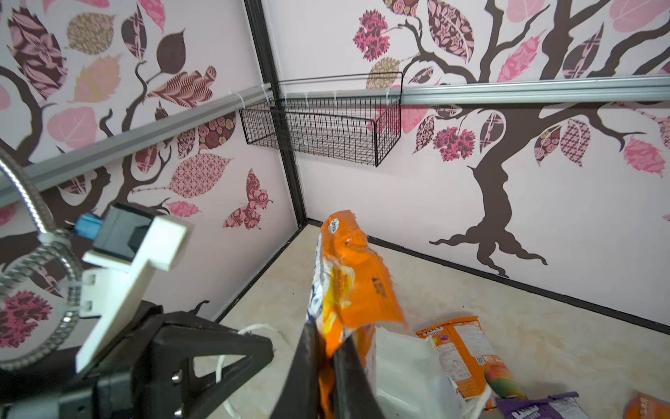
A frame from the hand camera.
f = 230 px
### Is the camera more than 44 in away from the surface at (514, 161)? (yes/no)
No

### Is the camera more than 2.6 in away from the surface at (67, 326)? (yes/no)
Yes

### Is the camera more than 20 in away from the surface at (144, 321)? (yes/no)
No

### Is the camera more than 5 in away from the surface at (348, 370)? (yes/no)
No

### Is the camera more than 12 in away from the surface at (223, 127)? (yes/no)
Yes

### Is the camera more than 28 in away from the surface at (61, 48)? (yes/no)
No

